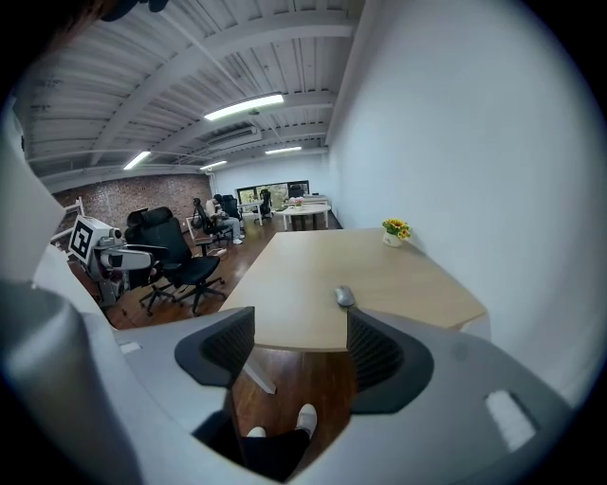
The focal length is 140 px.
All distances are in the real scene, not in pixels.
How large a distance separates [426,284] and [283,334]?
22.86 inches

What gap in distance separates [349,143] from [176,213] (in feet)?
20.614

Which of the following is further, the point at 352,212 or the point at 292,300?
the point at 352,212

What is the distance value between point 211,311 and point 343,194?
3064 mm

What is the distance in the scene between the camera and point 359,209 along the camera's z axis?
1.929m

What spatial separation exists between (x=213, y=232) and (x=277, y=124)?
3.485m

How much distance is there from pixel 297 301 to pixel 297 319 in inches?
3.22

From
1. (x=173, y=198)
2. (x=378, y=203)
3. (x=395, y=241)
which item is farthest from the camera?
(x=173, y=198)

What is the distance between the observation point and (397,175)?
896mm

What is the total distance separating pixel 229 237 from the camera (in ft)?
11.808

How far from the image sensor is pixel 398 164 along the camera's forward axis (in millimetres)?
851

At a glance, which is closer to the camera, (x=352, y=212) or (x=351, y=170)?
(x=351, y=170)

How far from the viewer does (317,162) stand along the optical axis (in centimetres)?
537.2

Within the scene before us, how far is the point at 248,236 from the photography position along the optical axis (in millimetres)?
3751

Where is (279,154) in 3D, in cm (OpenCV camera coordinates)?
(-97.3, -343.9, 515.5)

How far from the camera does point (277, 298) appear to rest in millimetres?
514

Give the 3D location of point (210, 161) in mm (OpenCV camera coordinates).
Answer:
(-4175, -3556, 5231)

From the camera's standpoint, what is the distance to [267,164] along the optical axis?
5.426 metres

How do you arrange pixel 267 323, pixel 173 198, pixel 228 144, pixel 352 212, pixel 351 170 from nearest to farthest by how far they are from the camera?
pixel 267 323 → pixel 351 170 → pixel 352 212 → pixel 228 144 → pixel 173 198

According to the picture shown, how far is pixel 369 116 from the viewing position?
109.9 centimetres

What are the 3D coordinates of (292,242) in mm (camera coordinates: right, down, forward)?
(-83, 7, 1054)

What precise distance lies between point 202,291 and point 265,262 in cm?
126.4

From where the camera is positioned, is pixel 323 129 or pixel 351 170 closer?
pixel 351 170
